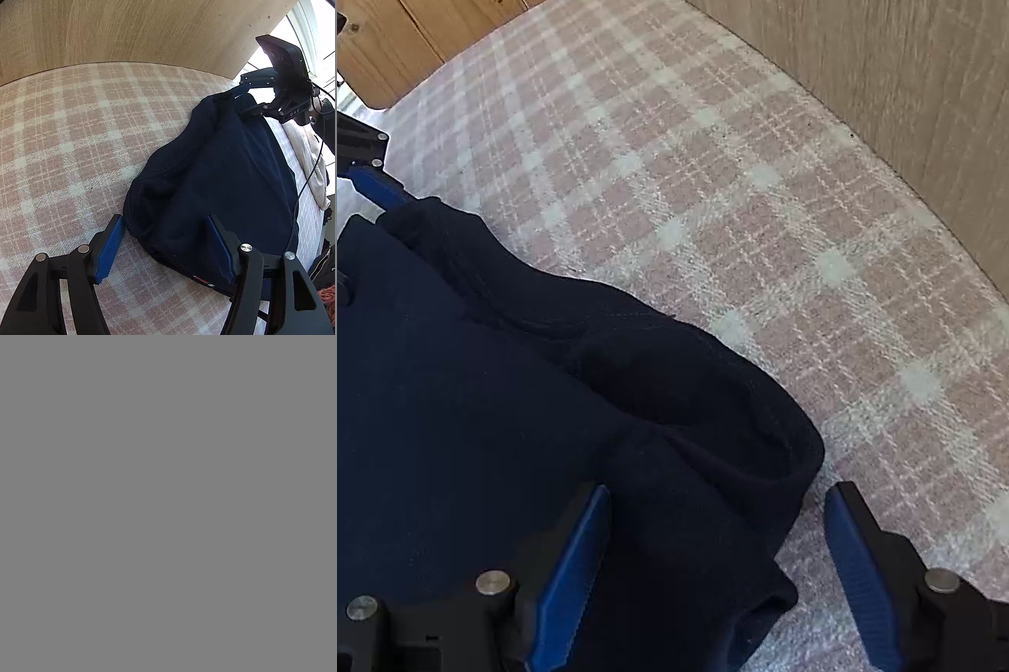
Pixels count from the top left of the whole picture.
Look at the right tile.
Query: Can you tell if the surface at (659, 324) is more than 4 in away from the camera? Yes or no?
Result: Yes
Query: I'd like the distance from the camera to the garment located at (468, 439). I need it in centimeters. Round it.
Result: That's 15 cm.
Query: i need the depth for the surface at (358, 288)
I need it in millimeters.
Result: About 199 mm.
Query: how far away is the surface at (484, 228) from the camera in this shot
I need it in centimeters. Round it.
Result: Estimated at 20 cm.
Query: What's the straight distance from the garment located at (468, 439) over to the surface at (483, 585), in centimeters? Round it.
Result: Somewhere around 8 cm.
